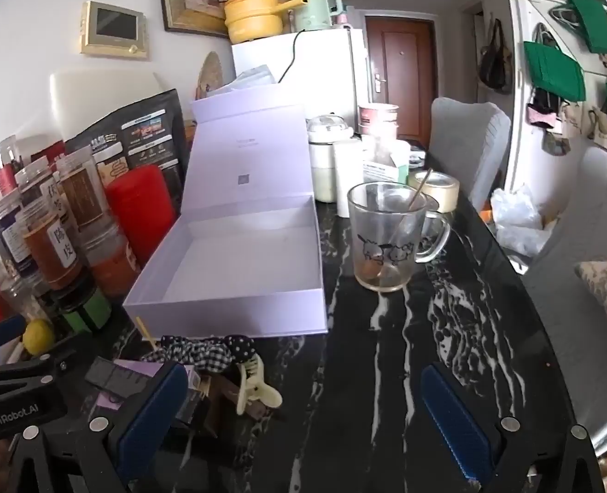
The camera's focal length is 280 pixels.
| pixel (x=164, y=163) depth (from camera) | 460 mm. |
| depth of pixel (x=155, y=306) | 261 mm. |
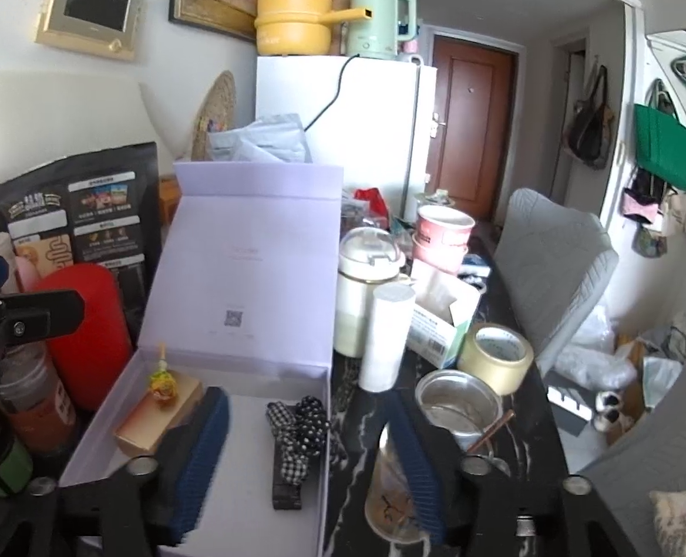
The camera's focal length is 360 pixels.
| pixel (x=528, y=134) depth (from camera) | 2874 mm. |
| depth of pixel (x=450, y=265) | 506 mm. |
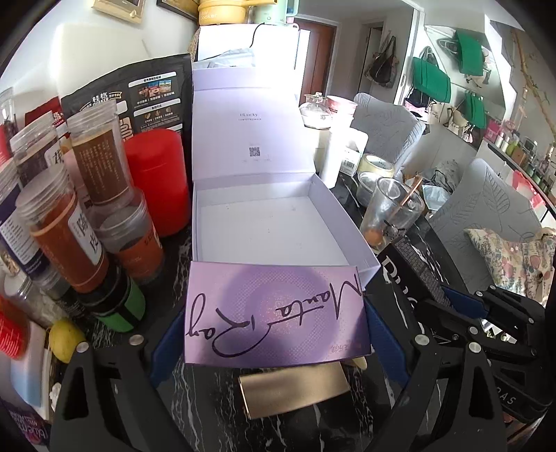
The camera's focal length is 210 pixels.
| pixel (x=254, y=115) depth (from camera) | 370 mm. |
| depth of pixel (x=108, y=342) | 181 mm. |
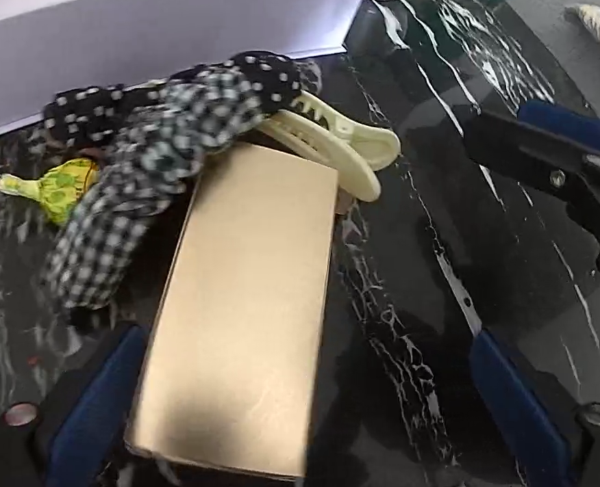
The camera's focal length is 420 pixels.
| pixel (x=596, y=83) depth (from camera) | 406 mm. |
| depth of pixel (x=169, y=347) | 102 mm. |
